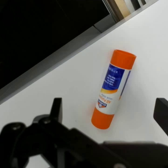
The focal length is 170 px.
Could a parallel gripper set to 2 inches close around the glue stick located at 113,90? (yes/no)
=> yes
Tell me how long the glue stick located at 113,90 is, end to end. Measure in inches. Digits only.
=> 4.0
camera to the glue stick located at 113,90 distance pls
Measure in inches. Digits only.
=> 7.8
